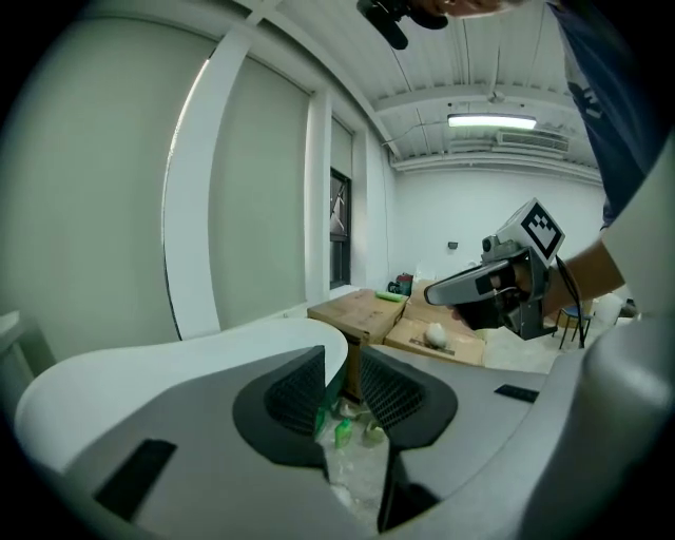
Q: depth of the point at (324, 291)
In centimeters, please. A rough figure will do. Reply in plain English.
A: 130 cm.
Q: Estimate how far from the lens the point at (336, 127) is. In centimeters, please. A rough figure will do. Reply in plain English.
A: Estimated at 149 cm.
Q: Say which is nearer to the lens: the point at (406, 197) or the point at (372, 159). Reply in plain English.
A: Should be the point at (372, 159).
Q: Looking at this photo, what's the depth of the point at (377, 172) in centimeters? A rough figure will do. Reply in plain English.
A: It's about 203 cm away.
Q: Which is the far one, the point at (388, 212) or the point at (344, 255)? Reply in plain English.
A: the point at (388, 212)
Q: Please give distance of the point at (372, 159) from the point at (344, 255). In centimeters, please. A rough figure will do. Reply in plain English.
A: Approximately 139 cm.
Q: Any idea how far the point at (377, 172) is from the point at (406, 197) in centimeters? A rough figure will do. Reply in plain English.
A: They're about 111 cm apart.
